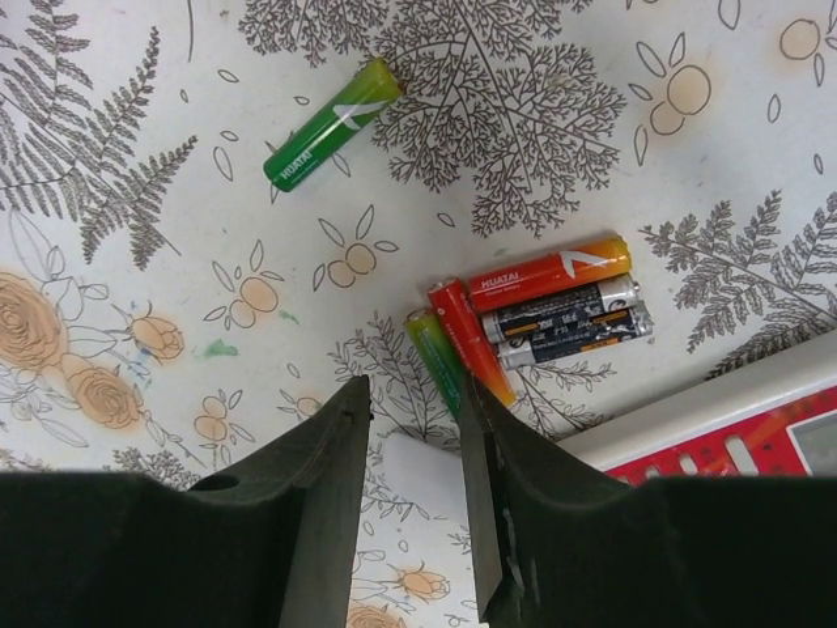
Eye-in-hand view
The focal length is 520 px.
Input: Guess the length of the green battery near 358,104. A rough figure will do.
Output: 4 cm
